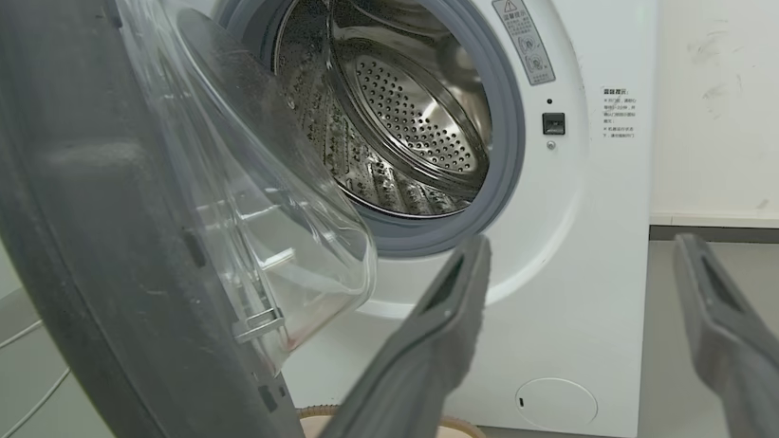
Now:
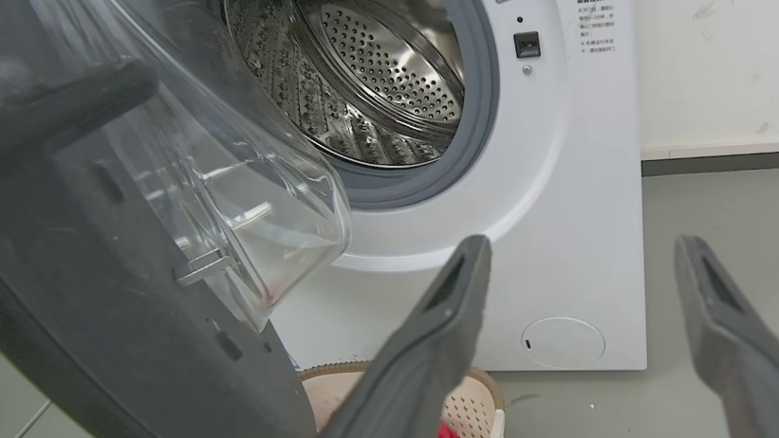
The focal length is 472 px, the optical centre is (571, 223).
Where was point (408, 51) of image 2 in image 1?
[432, 104]
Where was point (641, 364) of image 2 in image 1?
[632, 432]
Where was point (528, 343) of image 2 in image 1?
[521, 401]
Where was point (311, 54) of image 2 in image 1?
[342, 99]
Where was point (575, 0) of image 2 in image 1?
[602, 91]
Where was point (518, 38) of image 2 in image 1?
[546, 117]
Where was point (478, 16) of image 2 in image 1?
[512, 94]
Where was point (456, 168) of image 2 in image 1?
[475, 225]
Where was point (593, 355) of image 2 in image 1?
[585, 419]
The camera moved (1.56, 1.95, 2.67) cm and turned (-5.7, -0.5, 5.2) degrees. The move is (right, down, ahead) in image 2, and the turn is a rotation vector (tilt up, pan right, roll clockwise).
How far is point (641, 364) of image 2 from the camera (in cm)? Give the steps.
Same point in image 1: (632, 432)
Lens distortion: small
With the camera's turn undone = (632, 432) rotated by (5.7, 0.5, -5.2) degrees = (650, 372)
Parallax in x = 650 - 641 = 9 px, too small to triangulate
Depth ≈ 66.5 cm
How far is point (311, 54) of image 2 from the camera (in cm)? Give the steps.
Same point in image 1: (342, 99)
Lens distortion: small
With the camera's turn undone = (342, 99) rotated by (5.7, 0.5, -5.2) degrees = (328, 70)
Parallax in x = 328 - 311 = 17 px
Pixels from centre = 328 - 571 = -243 px
Depth = (focal length × move right - pixels from centre × move ahead) / parallax = (472 × 1.56 - (-243) × 2.67) / 17 = (736.32 - (-648.81)) / 17 = 1385.13 / 17 = 81.5 cm
